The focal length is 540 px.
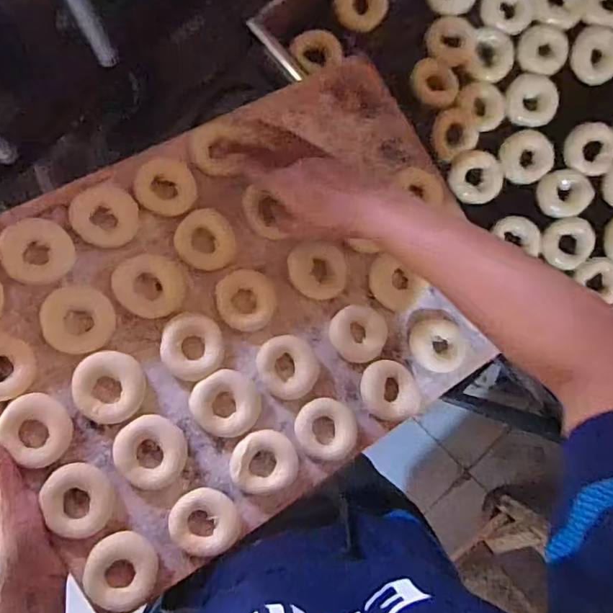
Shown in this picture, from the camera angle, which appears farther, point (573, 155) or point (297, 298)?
point (573, 155)

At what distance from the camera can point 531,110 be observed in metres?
0.81

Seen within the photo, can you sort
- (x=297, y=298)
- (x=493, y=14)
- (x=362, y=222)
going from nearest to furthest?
1. (x=362, y=222)
2. (x=297, y=298)
3. (x=493, y=14)

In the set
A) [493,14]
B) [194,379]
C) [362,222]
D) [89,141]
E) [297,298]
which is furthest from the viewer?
[89,141]

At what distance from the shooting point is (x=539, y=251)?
2.643 ft

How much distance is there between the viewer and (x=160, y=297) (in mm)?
594

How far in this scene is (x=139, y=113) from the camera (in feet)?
3.54

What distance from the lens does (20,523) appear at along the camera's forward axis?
49.5 centimetres

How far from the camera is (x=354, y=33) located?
80.1cm

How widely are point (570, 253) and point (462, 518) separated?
3.459 ft

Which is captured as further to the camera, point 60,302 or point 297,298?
point 297,298

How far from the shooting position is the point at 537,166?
80.6 cm

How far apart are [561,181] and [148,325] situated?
2.039ft

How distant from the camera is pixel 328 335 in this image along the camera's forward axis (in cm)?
63.0

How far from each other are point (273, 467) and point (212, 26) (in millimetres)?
888

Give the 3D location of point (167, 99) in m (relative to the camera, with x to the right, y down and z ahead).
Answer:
(-0.283, -0.418, 1.106)

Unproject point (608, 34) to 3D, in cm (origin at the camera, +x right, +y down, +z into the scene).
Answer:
(43.4, -39.0, 83.0)

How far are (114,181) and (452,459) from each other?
1.34 meters

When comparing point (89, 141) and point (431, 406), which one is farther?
point (431, 406)

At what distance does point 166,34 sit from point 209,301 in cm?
66.4

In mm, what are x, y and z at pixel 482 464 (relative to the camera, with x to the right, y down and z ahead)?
(505, 460, 1570)

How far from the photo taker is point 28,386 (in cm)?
53.2

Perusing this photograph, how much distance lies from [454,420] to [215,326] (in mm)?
1172
